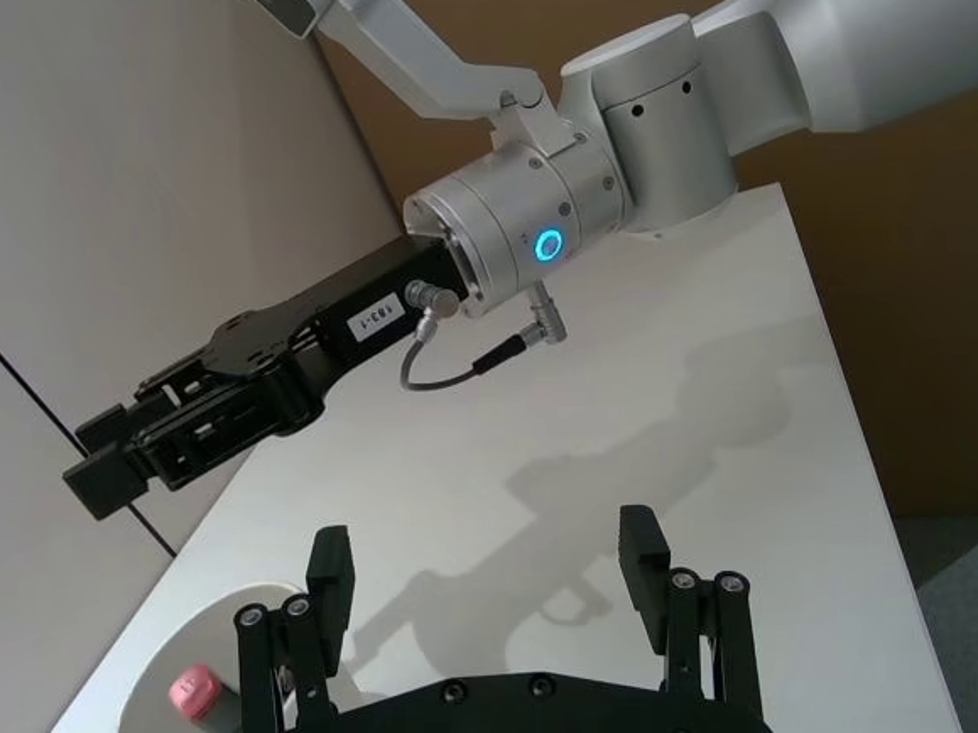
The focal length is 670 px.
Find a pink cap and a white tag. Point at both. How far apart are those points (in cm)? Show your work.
Pink cap: at (193, 691), depth ≈ 27.1 cm
White tag: at (367, 323), depth ≈ 24.9 cm
Difference across the image ≈ 16.9 cm
Depth difference = 27.1 - 24.9 = 2.2 cm
Distance = √(difference across the image² + depth difference²) = √(16.9² + 2.2²) = 17.0 cm
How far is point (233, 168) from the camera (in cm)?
67.7
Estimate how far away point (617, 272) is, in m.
0.681
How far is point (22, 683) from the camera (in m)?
0.422
